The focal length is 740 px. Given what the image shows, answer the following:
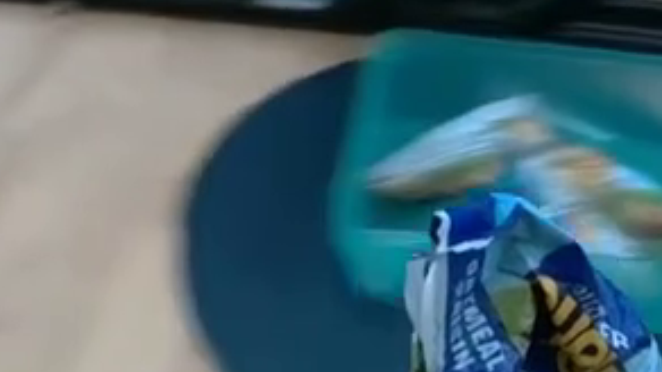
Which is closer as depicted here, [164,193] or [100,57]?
[164,193]

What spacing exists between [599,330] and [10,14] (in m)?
0.615

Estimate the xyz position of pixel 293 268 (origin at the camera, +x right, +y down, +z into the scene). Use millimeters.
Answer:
(-21, 48, 427)

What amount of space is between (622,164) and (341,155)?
0.609 ft

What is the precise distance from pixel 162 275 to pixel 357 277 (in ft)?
0.369

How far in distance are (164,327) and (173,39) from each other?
0.884ft

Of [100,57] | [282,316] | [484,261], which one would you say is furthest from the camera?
[100,57]

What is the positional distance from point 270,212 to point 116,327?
4.49 inches

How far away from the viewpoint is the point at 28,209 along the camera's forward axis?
0.468 meters

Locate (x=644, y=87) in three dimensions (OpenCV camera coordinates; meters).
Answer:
(0.205, -0.065, 0.473)

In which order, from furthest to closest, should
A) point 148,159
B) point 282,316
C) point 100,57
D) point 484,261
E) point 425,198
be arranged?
point 100,57, point 148,159, point 425,198, point 282,316, point 484,261

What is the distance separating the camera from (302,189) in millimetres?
472

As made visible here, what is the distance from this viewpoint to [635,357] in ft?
0.339

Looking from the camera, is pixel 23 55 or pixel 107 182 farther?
pixel 23 55

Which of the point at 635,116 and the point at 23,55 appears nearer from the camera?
the point at 635,116

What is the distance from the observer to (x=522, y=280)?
0.330ft

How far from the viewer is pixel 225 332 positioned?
1.302 ft

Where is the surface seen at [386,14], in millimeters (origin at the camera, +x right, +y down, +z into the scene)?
(45, -131, 589)

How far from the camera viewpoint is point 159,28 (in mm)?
607

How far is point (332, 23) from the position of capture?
59.7 centimetres

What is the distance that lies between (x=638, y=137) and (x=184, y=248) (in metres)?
0.306

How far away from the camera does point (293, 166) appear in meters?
0.488

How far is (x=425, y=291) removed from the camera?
3.97 inches
